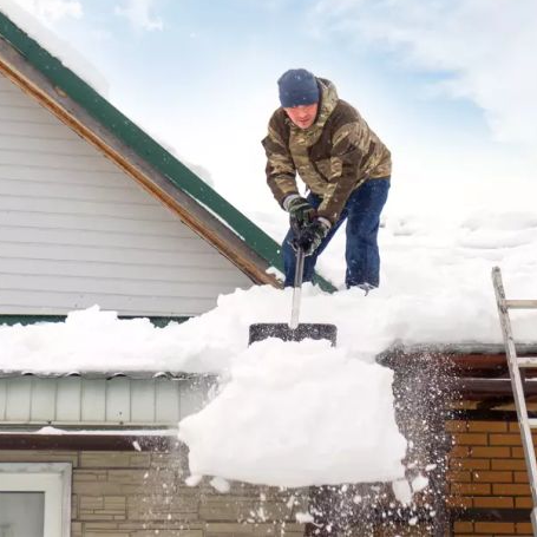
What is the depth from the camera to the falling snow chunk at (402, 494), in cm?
428.1
